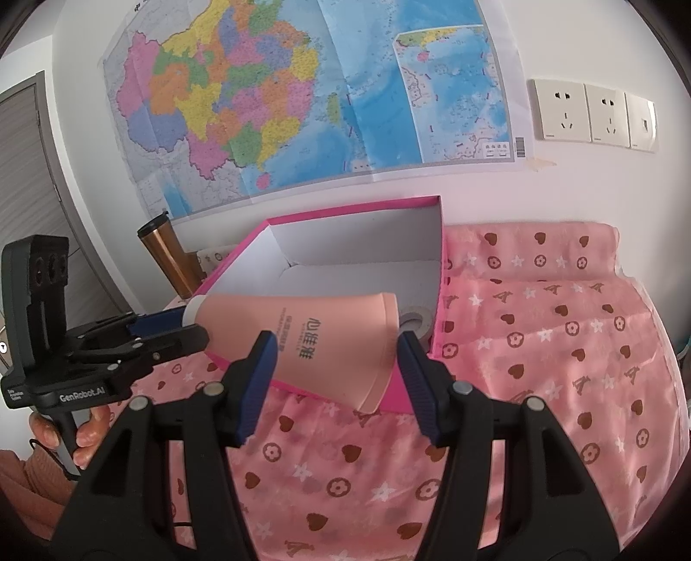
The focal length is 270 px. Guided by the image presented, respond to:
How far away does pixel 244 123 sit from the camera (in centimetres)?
38.7

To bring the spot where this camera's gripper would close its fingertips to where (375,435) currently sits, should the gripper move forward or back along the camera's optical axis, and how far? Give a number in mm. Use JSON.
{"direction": "forward", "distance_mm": 81}

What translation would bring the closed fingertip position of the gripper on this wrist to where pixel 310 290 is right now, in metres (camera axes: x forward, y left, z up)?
(0.290, 0.040, 0.005)

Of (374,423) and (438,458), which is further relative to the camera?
(374,423)

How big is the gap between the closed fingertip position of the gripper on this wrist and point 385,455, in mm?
147

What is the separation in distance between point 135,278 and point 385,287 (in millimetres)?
1247

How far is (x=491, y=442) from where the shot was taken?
49 mm

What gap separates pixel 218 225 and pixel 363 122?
400 mm

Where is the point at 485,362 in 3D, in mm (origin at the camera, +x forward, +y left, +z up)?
(227, -153, -93)

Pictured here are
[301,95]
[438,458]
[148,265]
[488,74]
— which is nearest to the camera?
[438,458]

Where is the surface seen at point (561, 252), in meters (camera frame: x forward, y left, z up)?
(0.280, -0.328, 0.027)

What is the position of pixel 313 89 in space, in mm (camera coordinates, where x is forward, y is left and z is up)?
(318, 31, 261)

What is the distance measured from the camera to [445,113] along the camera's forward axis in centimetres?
27.8

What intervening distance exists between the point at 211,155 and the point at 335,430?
0.51 meters

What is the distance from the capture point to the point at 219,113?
389 mm

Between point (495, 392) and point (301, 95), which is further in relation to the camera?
point (301, 95)

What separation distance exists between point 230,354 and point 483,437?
0.15m

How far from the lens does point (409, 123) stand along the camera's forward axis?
0.30 metres

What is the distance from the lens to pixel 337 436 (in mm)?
220

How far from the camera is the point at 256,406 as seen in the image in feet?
0.27

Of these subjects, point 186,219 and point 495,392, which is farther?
point 186,219

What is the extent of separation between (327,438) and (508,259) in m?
0.33

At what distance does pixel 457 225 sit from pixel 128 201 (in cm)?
95.4

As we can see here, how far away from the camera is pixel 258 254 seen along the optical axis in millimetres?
429

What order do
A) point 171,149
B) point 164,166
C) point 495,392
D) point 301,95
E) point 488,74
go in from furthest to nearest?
point 164,166 > point 171,149 > point 301,95 > point 488,74 > point 495,392

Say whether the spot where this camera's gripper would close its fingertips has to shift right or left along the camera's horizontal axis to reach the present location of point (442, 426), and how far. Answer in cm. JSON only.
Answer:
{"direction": "right", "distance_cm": 3.0}

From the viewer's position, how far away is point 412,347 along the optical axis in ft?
0.33
